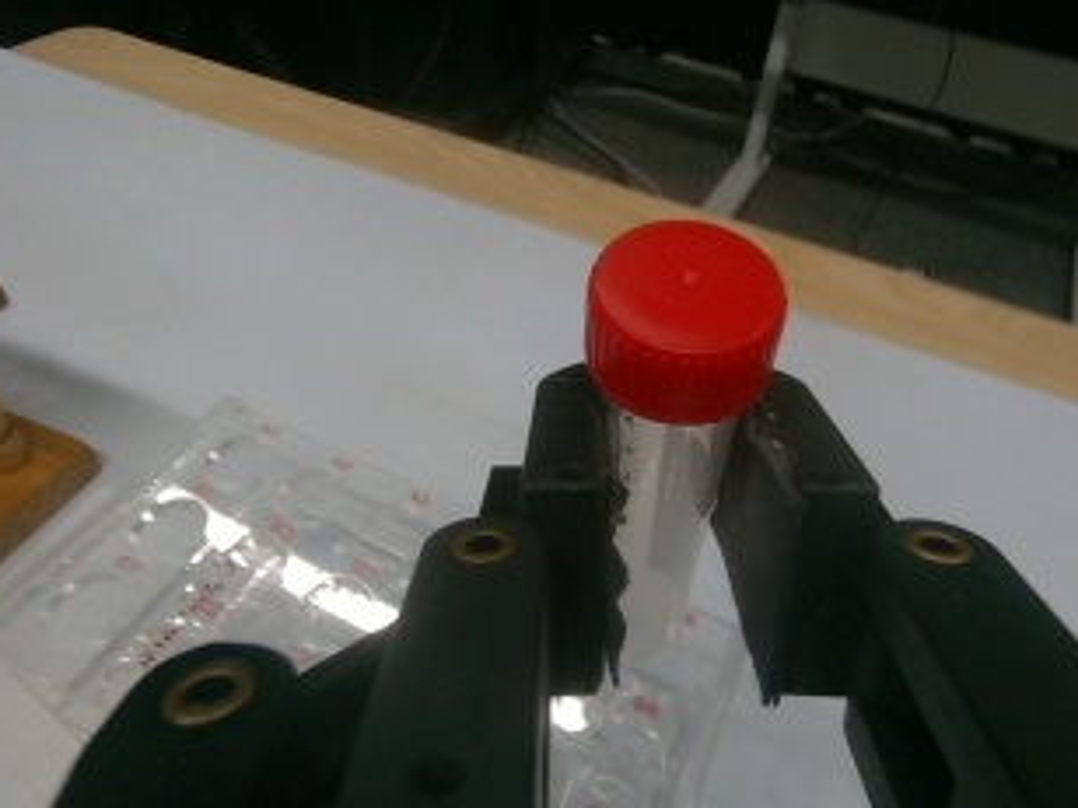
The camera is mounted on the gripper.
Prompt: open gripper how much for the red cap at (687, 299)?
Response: 17 mm

